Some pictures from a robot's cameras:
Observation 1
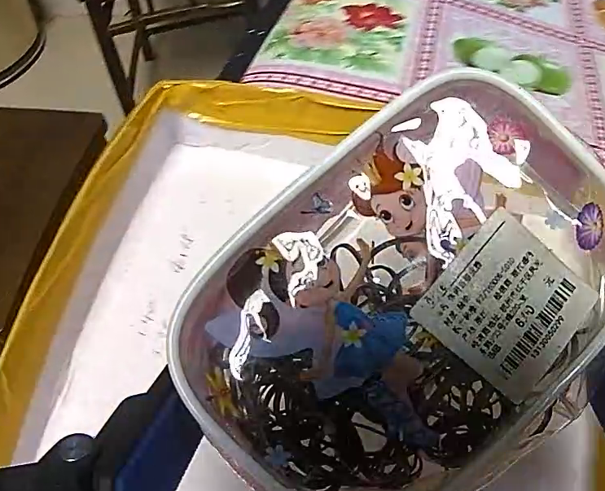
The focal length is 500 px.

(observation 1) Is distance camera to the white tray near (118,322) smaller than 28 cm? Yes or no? yes
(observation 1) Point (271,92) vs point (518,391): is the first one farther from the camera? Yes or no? yes
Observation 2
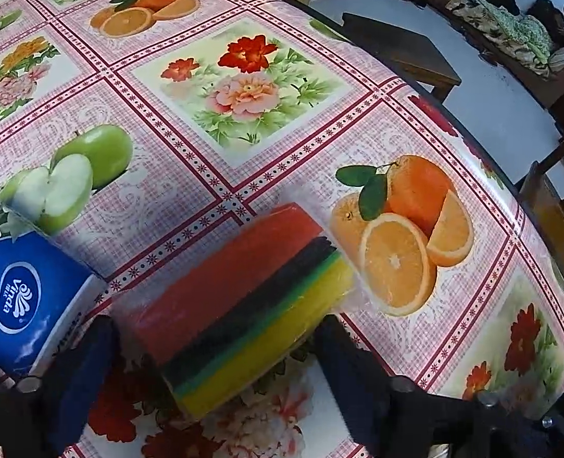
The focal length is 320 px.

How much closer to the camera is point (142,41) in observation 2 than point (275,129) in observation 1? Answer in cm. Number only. 6.5
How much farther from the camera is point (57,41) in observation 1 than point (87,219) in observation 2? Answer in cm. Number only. 152.8
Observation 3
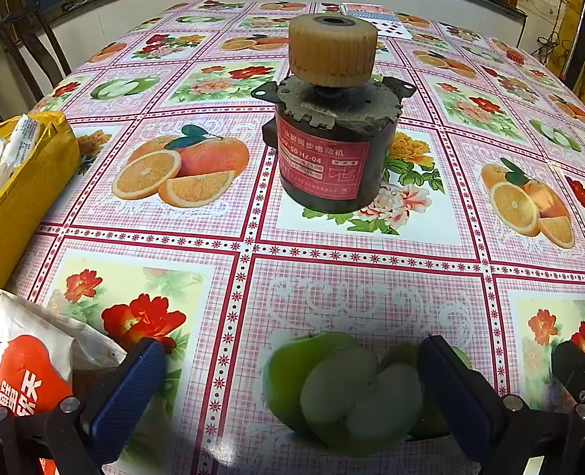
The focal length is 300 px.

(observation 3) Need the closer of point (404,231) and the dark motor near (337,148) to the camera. dark motor near (337,148)
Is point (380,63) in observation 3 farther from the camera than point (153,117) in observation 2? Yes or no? yes
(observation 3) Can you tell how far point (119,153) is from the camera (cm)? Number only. 19.2
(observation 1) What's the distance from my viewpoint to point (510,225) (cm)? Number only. 9.6
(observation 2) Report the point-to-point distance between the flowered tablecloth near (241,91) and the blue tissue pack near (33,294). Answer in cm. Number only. 14.9
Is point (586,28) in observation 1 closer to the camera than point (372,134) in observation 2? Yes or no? no
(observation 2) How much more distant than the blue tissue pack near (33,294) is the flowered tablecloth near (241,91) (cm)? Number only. 8.6
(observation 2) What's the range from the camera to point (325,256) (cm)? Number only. 11.5
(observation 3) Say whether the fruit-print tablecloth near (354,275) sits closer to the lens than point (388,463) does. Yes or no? no
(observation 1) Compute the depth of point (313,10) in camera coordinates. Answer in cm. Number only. 33.0
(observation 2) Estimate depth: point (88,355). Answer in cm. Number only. 7.5
